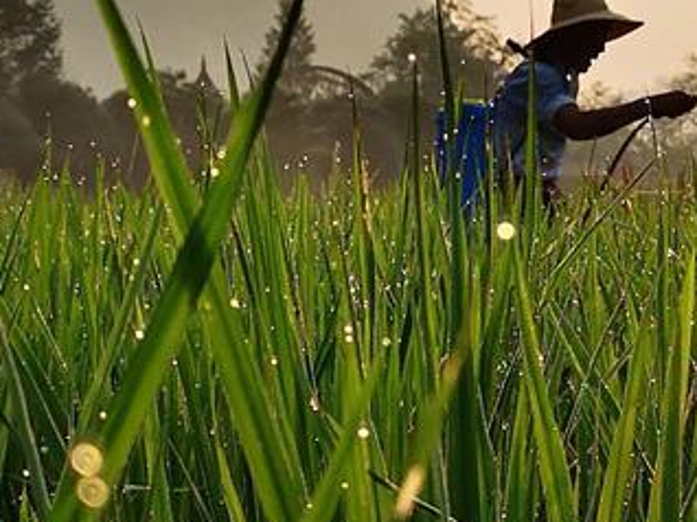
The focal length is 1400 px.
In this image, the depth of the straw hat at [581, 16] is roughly 478.9 cm.
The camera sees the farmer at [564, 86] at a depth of 431.9 cm.
